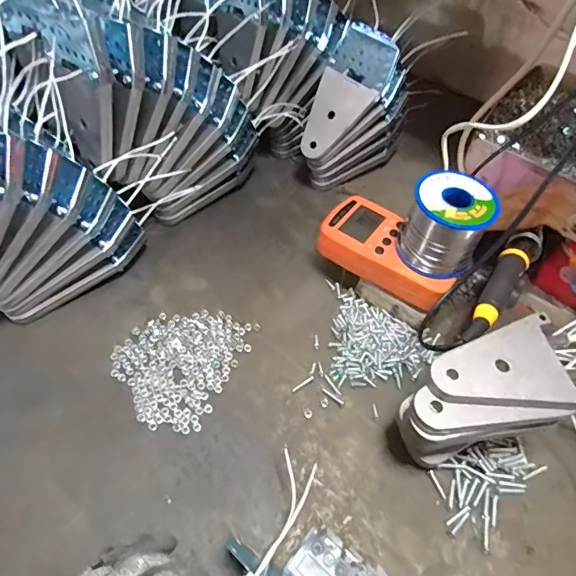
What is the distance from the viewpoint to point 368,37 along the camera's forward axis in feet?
1.490

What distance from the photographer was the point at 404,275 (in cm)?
38.7

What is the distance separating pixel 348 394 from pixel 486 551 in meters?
0.148

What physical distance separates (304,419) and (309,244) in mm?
193

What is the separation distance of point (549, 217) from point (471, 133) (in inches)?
5.80

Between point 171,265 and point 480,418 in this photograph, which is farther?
point 171,265

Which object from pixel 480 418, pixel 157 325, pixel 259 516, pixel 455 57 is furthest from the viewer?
pixel 455 57

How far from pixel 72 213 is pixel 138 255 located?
0.350 feet

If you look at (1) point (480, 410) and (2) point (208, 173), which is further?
(2) point (208, 173)

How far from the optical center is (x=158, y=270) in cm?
44.9

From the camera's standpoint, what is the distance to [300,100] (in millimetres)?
511

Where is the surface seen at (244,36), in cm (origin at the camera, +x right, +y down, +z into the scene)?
(-4.4, -25.6, 45.2)

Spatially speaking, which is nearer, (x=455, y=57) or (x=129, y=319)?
(x=129, y=319)

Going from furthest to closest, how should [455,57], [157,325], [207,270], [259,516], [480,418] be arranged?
[455,57], [207,270], [157,325], [259,516], [480,418]

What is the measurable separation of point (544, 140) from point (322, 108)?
27.6cm

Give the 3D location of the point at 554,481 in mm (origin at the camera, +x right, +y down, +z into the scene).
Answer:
(211, 153, 352)

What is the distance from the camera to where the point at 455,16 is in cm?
61.3

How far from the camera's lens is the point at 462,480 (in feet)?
1.141

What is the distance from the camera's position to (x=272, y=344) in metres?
0.410

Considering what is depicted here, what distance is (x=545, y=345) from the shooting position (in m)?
0.307

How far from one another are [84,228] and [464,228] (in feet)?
1.017

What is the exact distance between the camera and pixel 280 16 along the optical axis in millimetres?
427

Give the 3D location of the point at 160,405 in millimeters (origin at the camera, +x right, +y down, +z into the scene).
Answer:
(-104, 97, 365)
